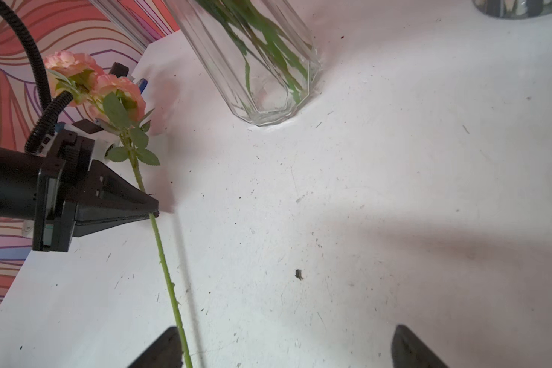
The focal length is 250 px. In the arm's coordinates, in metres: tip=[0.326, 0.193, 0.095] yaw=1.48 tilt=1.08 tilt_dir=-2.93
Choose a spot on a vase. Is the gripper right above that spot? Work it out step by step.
Vase: at (246, 33)
Going straight down, the gripper lands at: (354, 347)
Gap right in the picture: about -0.040 m
Gap up in the picture: about 0.216 m
Picture right, in the arm's axes = (cos(yaw), sin(yaw)) = (cos(1.48), sin(1.48)) = (0.091, 0.996)
Picture up, in the arm's axes = (-sin(yaw), cos(yaw)) = (-0.996, 0.091)
Move = gap right * picture right + gap up * picture up = -0.040 * (0.091, 0.996) + 0.216 * (-0.996, 0.091) = (-0.219, -0.020) m
Target = tip + move = (0.326, 0.193) + (-0.219, -0.020) = (0.107, 0.173) m
Length of the move = sqrt((-0.219)^2 + (-0.020)^2) = 0.220 m
Lined up (within 0.02 m)? 0.220 >= 0.02, so no
